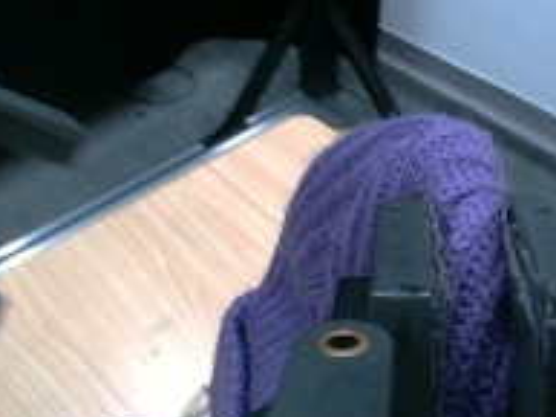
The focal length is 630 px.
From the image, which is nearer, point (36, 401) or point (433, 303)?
point (433, 303)

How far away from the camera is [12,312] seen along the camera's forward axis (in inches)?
22.70

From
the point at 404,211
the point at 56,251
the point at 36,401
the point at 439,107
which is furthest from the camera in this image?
the point at 439,107

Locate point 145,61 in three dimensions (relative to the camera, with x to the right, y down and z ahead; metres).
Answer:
(-0.332, -0.385, 1.742)

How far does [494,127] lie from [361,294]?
5.331 ft

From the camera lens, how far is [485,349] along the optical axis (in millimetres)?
88

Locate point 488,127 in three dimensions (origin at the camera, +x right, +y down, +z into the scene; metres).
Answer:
(0.559, -0.216, 1.598)

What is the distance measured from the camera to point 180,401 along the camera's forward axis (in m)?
0.495

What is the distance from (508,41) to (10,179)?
49.57 inches

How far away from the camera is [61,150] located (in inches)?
11.69

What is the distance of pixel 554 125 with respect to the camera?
59.35 inches

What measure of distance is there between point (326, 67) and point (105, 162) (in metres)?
0.609

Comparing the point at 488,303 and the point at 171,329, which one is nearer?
the point at 488,303

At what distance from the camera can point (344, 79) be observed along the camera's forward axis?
183.6 centimetres

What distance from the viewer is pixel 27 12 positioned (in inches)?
57.86

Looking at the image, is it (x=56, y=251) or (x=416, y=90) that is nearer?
(x=56, y=251)

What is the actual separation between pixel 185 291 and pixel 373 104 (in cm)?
127.6

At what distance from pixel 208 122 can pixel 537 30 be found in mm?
899

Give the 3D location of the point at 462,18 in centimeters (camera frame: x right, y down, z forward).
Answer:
(48.5, -50.4, 158.9)

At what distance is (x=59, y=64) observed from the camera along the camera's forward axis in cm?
158.3

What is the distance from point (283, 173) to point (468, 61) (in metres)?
1.167

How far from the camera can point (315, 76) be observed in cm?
169.2

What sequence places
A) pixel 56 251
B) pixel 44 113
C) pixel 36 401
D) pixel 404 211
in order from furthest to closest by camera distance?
1. pixel 56 251
2. pixel 36 401
3. pixel 44 113
4. pixel 404 211
